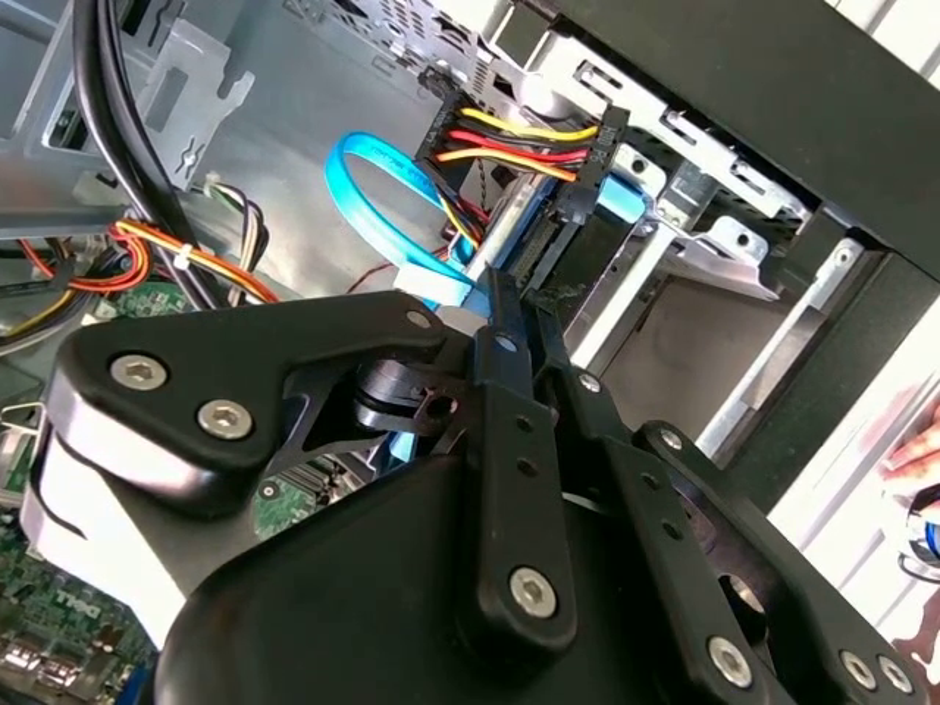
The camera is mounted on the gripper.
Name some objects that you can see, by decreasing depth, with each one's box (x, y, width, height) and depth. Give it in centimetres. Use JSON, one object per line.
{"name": "green motherboard", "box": [0, 283, 325, 422], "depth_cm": 33.7}
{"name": "orange wire bundle", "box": [18, 238, 133, 56], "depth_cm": 26.5}
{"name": "orange wire bundle", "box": [115, 219, 163, 84], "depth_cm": 21.0}
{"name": "thick black cable", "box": [97, 0, 126, 308], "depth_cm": 20.5}
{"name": "thick black cable", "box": [73, 0, 136, 308], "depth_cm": 17.6}

